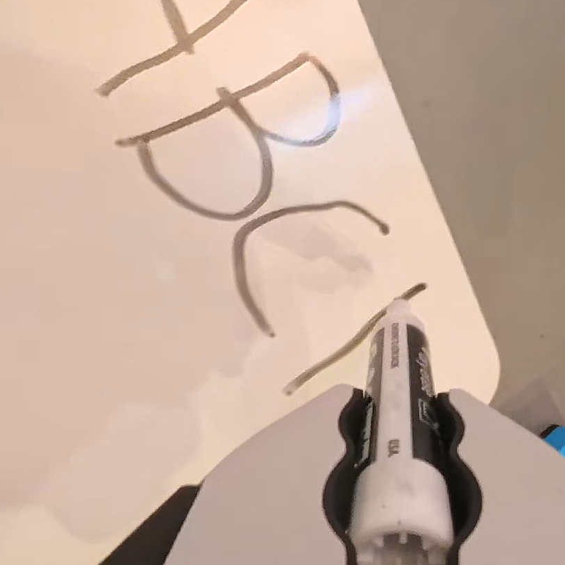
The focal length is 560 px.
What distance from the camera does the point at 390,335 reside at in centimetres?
14.8

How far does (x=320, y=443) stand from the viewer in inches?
3.99

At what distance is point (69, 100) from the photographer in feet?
0.632

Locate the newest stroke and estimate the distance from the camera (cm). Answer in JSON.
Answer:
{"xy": [324, 361], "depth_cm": 19.8}

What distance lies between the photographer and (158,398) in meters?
0.184

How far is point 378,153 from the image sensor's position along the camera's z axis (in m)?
0.213

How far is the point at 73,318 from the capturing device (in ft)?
0.601

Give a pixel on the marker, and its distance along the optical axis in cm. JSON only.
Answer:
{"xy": [400, 433], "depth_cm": 9.9}
